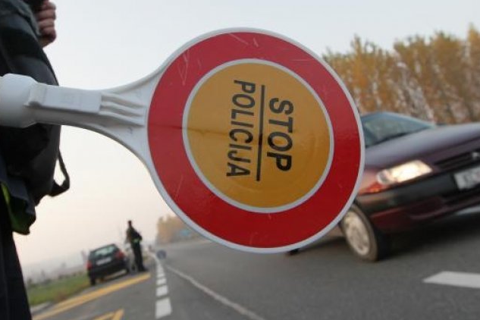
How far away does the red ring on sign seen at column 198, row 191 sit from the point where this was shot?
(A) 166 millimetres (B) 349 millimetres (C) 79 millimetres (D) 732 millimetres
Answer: B
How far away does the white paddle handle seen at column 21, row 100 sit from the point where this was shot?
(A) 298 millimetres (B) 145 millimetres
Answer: A
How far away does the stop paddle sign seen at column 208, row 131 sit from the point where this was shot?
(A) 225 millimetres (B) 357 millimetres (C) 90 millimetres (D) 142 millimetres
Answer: B
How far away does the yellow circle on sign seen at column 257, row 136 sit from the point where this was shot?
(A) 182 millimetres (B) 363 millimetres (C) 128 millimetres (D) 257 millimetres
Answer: B
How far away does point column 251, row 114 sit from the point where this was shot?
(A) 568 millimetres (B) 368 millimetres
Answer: B
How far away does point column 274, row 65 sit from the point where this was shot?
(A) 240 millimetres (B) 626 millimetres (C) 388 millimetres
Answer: C
